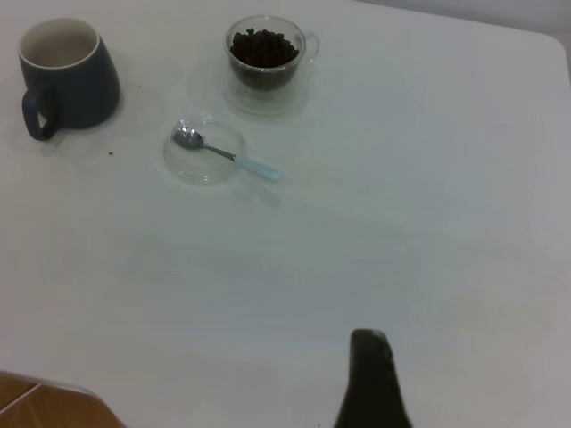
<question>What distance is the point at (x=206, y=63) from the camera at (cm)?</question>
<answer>65.4</answer>
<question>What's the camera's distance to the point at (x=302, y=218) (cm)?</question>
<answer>54.5</answer>
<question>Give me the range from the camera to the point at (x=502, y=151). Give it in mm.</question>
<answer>609</answer>
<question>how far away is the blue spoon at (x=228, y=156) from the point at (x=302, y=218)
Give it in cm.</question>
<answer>10.3</answer>
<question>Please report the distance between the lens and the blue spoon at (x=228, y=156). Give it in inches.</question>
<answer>22.4</answer>
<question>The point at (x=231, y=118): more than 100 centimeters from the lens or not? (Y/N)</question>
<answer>N</answer>
